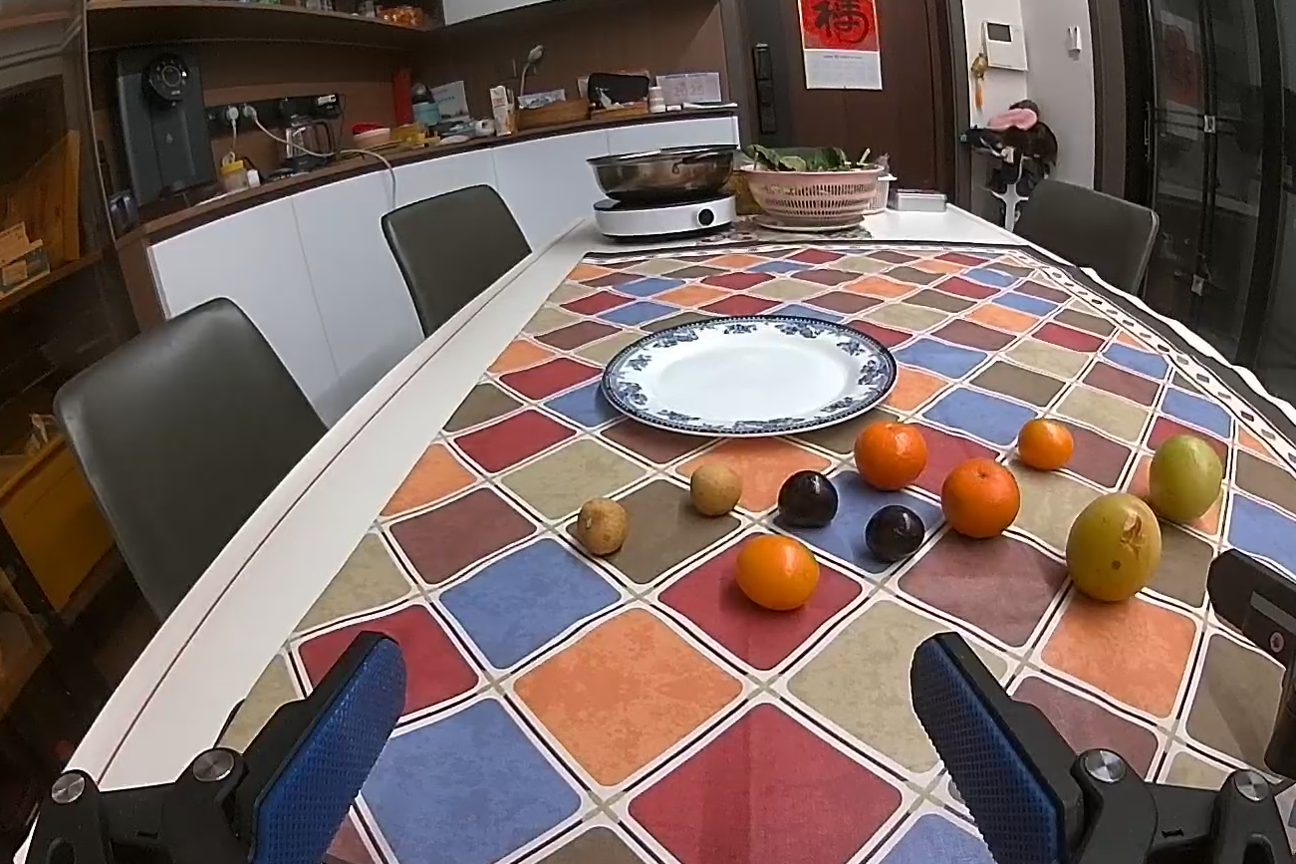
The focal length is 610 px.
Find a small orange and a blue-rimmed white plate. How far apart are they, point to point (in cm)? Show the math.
Small orange: at (778, 575), depth ~ 24.2 cm
Blue-rimmed white plate: at (728, 377), depth ~ 45.6 cm
Gap in the image plane ~ 11.0 cm
Depth gap = 45.6 - 24.2 = 21.4 cm
Total distance = sqrt(gap in the image plane**2 + depth gap**2) = sqrt(11.0**2 + 21.4**2) = 24.1 cm
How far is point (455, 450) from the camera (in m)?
0.407
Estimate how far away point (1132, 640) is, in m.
0.199
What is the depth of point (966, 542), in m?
0.272
